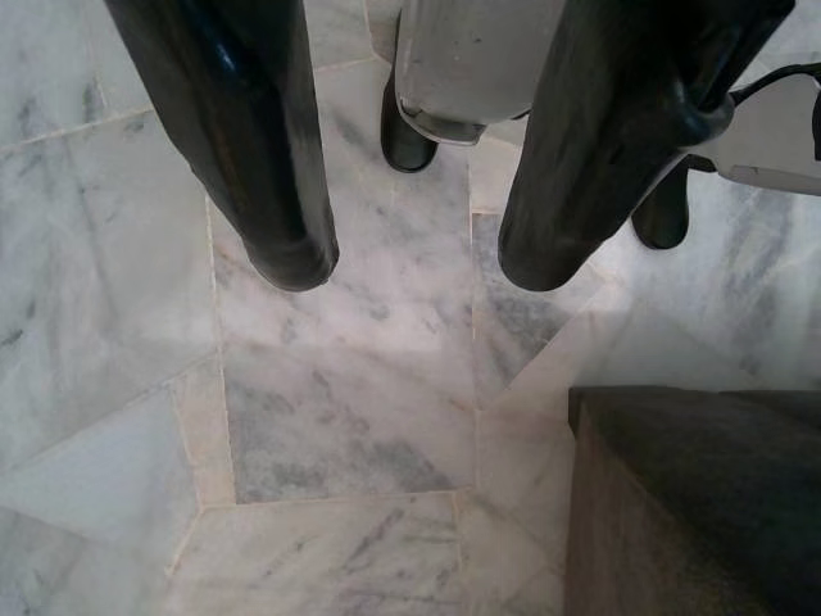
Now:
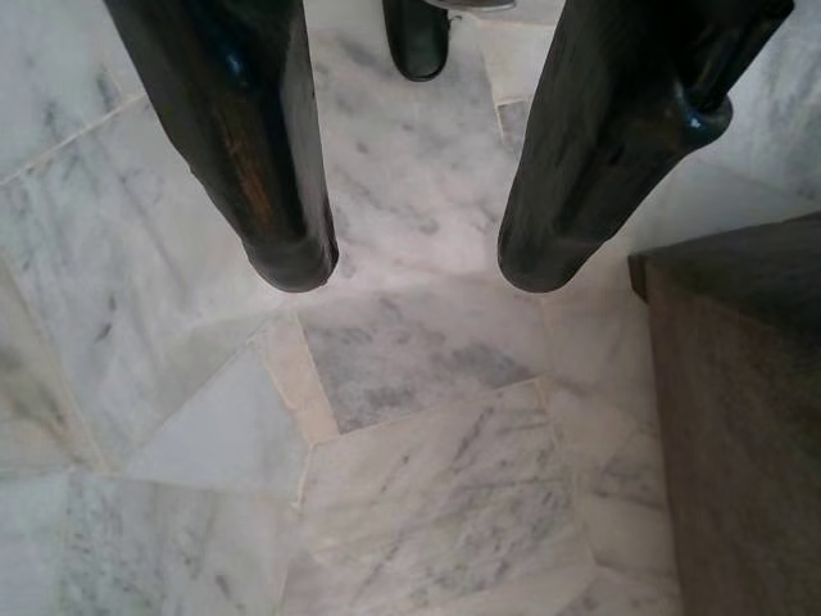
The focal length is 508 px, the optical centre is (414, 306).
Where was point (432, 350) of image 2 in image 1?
[354, 437]
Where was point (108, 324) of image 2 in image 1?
[20, 330]
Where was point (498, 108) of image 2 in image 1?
[472, 215]
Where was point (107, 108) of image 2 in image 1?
[86, 118]
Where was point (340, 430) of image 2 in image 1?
[237, 499]
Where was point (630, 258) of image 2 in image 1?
[571, 391]
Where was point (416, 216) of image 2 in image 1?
[368, 298]
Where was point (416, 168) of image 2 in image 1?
[379, 252]
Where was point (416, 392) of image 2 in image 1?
[327, 476]
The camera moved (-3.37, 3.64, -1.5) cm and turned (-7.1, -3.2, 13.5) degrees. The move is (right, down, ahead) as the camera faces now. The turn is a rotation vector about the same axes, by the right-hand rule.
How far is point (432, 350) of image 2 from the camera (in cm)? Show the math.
Match in image 1: (354, 437)
Lens distortion: small
Without the rotation = (354, 437) rotated by (7.1, 3.2, -13.5) degrees = (408, 379)
Parallax in y = 379 − 350 = 29 px
Pixels from centre = 379 − 306 = 73 px
Depth = (focal length × move down − pixels from centre × move ahead) / parallax = (508 × 3.64 − 73 × (-1.5)) / 29 = (1849.12 − (-109.5)) / 29 = 1958.62 / 29 = 67.5 cm
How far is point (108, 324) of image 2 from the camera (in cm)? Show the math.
Match in image 1: (20, 330)
Lens distortion: small
Without the rotation = (20, 330) rotated by (7.1, 3.2, -13.5) degrees = (75, 352)
Parallax in x = 75 − 108 = -33 px
Pixels from centre = 75 − 414 = -339 px
Depth = (focal length × move right − pixels from centre × move ahead) / parallax = (508 × (-3.37) − (-339) × (-1.5)) / (-33) = (-1711.96 − 508.5) / (-33) = -2220.46 / (-33) = 67.3 cm
